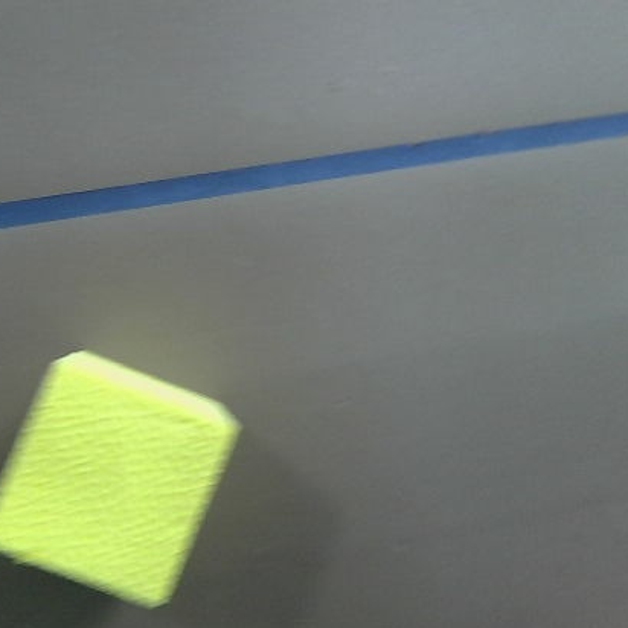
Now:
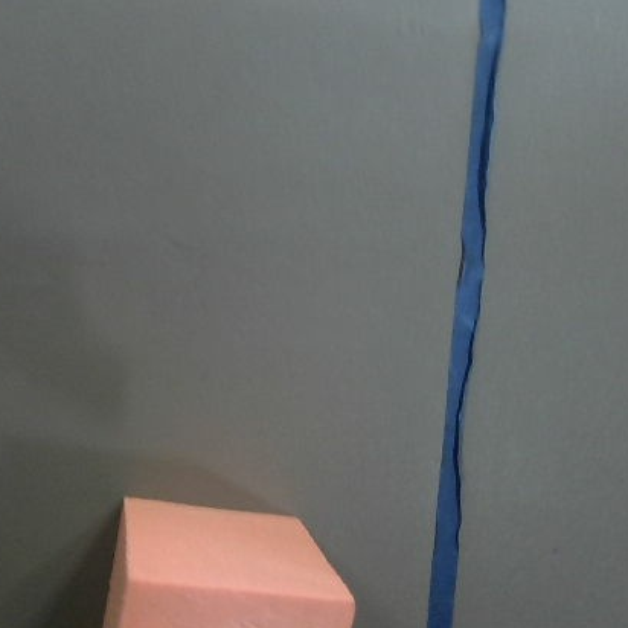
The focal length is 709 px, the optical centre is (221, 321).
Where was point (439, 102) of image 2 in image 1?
out of view
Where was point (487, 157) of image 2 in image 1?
out of view
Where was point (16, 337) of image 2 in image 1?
[510, 598]
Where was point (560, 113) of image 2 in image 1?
out of view
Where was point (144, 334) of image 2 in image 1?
[597, 573]
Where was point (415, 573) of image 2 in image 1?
out of view
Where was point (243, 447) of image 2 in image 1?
out of view
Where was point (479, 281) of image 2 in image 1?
out of view
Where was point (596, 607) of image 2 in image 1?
out of view
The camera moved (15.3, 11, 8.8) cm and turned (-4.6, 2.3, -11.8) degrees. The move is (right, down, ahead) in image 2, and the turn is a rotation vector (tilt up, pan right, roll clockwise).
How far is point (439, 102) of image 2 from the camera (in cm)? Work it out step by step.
Match in image 1: out of view, so can't triangulate
Depth ≈ 24.1 cm
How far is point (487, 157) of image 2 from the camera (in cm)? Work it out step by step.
Match in image 1: out of view, so can't triangulate
Depth ≈ 24.5 cm
